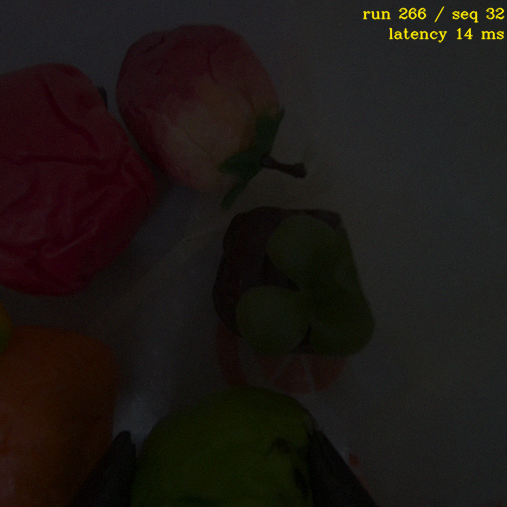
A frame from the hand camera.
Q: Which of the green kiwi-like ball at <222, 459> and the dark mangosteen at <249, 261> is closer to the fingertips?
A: green kiwi-like ball
